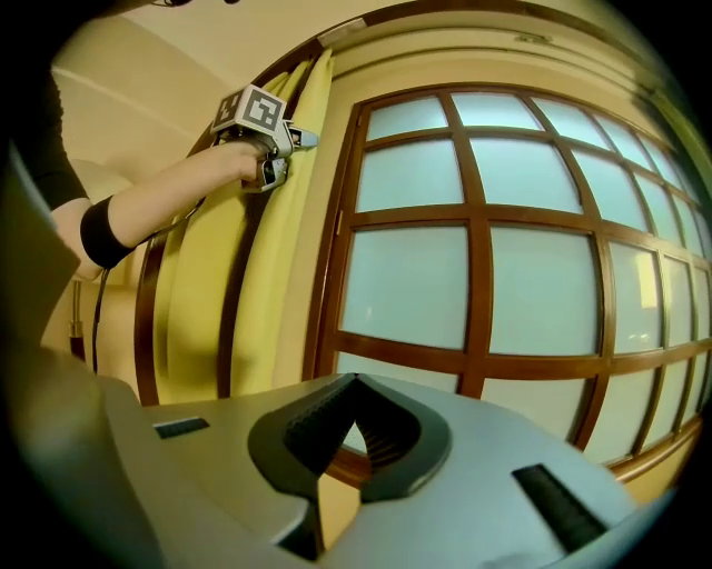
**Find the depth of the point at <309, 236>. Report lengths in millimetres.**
Around 406 mm.

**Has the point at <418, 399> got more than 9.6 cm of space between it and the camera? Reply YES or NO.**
NO.

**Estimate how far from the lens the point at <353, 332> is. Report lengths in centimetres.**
Around 32.4 cm.

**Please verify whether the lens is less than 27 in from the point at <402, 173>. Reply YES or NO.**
YES.

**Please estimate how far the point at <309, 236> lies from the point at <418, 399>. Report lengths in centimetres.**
I'd say 41.1 cm.

